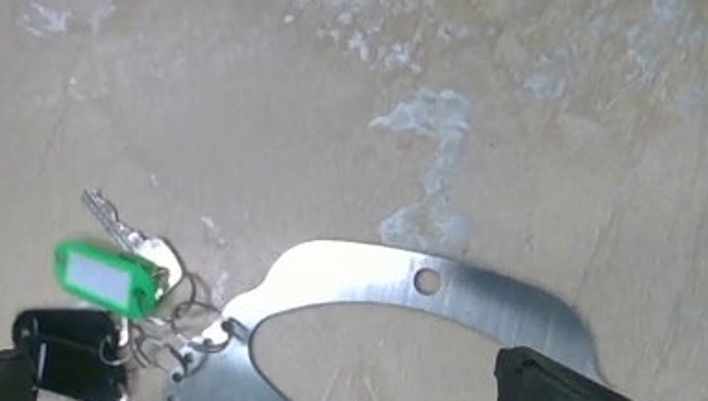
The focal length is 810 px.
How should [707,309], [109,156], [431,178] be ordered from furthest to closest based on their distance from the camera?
1. [109,156]
2. [431,178]
3. [707,309]

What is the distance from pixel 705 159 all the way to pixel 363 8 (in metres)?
0.119

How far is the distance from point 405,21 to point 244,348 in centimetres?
12.8

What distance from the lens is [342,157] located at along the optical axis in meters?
0.280

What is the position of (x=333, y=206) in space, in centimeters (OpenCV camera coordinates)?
(-0.8, 0.2, 28.1)

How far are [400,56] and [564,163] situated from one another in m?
0.065

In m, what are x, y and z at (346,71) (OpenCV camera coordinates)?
(-0.003, -0.045, 0.281)

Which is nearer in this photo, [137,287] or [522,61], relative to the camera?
[522,61]

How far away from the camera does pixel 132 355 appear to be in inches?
11.75

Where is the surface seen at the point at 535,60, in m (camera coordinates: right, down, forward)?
(0.057, -0.045, 0.265)

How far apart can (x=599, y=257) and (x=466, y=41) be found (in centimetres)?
8.1

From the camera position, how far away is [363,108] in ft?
0.915

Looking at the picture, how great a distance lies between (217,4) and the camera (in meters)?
0.294

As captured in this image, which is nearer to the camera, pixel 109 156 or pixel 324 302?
pixel 324 302

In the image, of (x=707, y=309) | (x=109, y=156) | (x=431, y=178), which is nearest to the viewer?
(x=707, y=309)

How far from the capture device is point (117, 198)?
302 mm

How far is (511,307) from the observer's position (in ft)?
0.867

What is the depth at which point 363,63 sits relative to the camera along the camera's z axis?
279mm

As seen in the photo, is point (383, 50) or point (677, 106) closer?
point (677, 106)

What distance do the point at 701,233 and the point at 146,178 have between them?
19.0cm

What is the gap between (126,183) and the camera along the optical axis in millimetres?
301

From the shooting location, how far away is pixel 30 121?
1.029 feet
